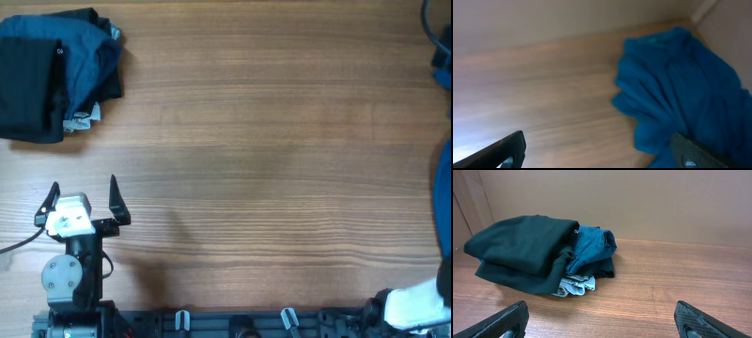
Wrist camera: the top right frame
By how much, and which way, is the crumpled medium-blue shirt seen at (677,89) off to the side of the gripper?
Right 7.1 inches
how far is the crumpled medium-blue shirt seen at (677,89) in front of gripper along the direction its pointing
Approximately 9.9 inches
